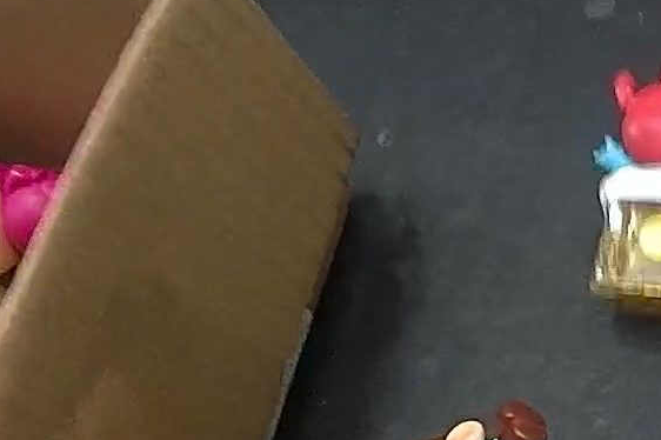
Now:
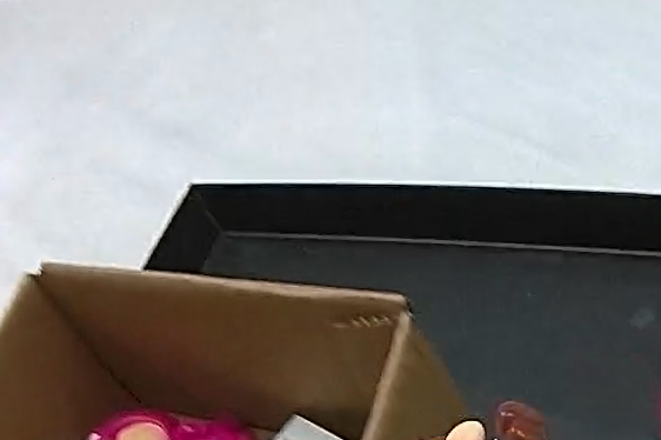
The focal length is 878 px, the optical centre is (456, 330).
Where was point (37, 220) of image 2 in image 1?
out of view
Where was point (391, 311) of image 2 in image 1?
out of view
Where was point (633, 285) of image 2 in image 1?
out of view
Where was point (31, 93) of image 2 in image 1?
out of view
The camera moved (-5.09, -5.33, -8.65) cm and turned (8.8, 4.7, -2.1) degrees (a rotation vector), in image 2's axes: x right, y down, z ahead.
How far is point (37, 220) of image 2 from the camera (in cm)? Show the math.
In image 1: out of view, so can't triangulate
Depth ≈ 50.1 cm
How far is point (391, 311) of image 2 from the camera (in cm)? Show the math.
In image 1: out of view, so can't triangulate
Depth ≈ 26.1 cm
